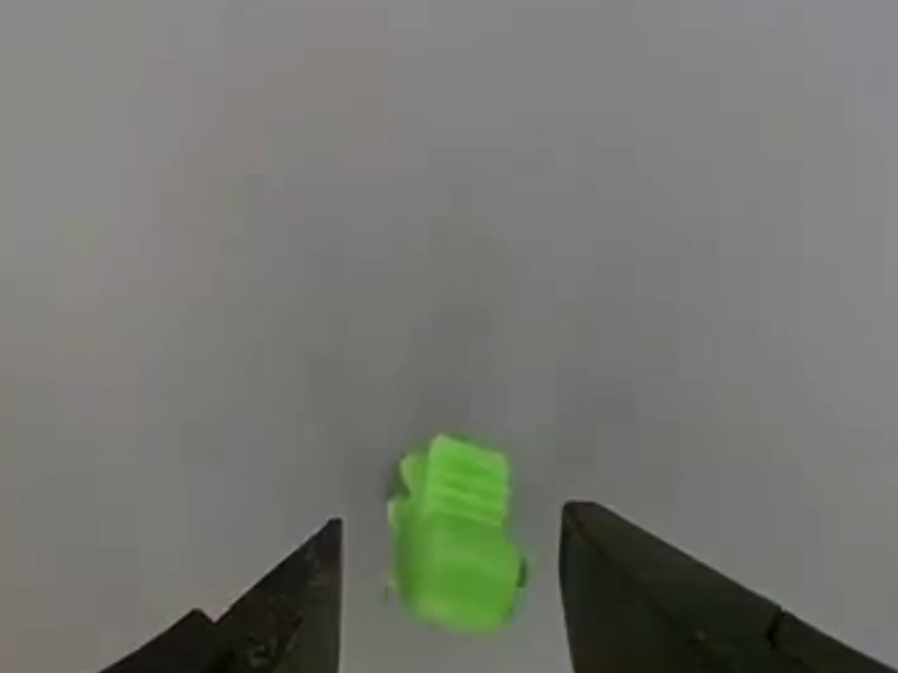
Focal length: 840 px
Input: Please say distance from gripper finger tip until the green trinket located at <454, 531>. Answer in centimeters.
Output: The distance from the fingertips to the green trinket located at <454, 531> is 0.4 centimeters.
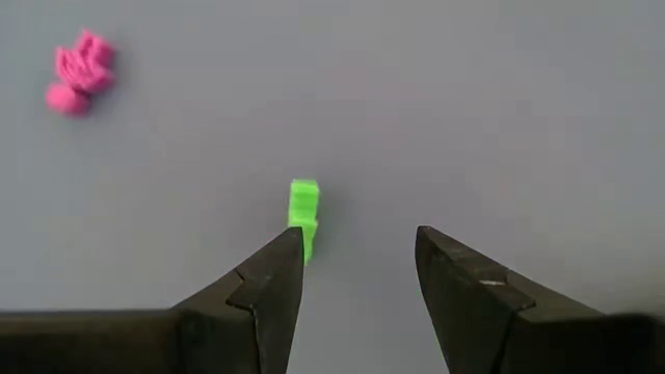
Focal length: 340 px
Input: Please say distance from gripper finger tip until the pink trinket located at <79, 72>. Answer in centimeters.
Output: The distance from the fingertips to the pink trinket located at <79, 72> is 13.1 centimeters.
